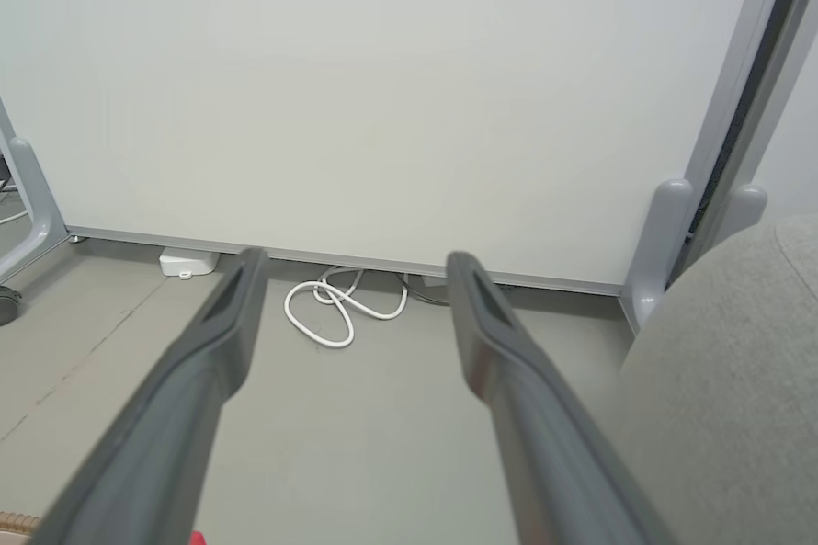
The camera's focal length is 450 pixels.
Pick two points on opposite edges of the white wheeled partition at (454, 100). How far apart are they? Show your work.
True size: about 95.0 cm
Edges: (5, 100), (709, 100)
Apparent size = 709 - 5 = 704 px
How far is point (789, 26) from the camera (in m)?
0.413
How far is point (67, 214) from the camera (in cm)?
78.7
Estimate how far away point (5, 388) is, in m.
0.596
